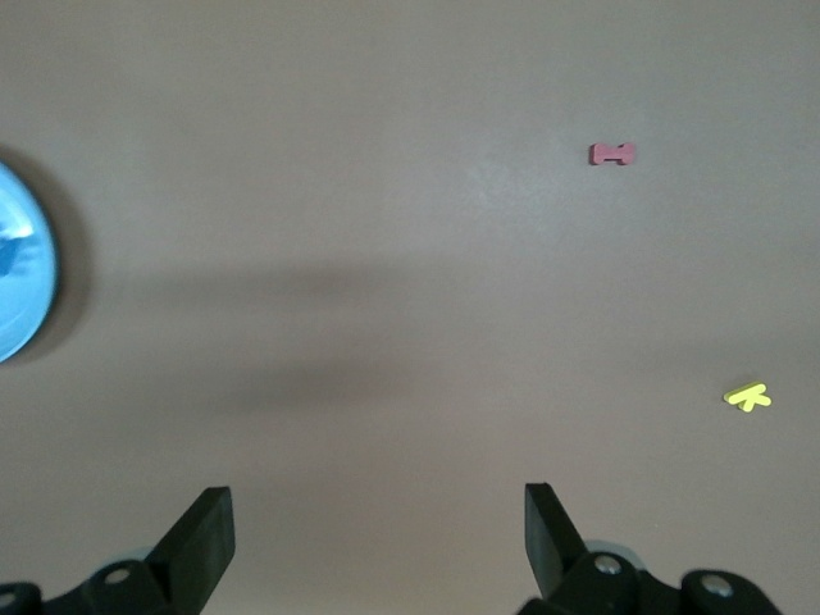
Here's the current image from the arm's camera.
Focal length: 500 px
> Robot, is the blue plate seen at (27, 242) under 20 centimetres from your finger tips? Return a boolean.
False
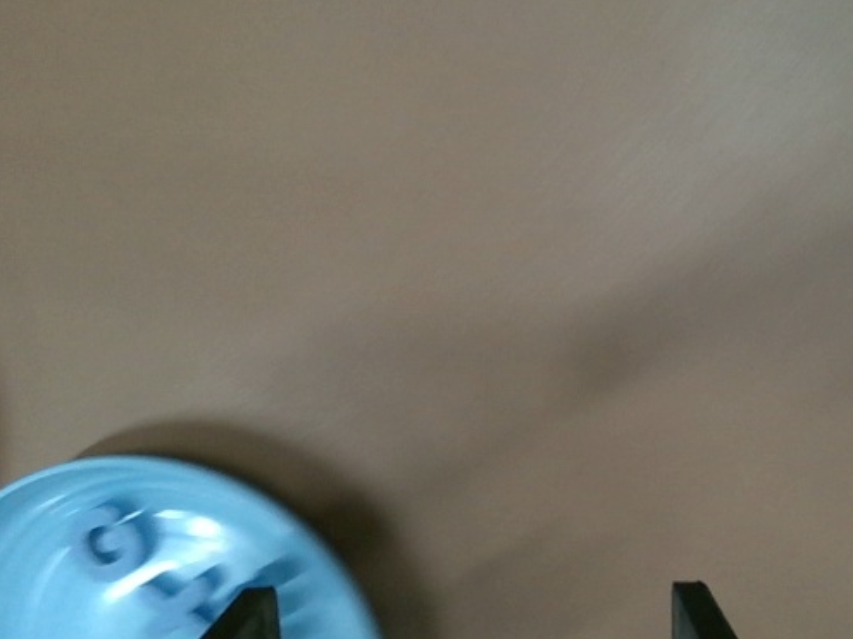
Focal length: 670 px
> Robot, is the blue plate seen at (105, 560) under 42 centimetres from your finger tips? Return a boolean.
True
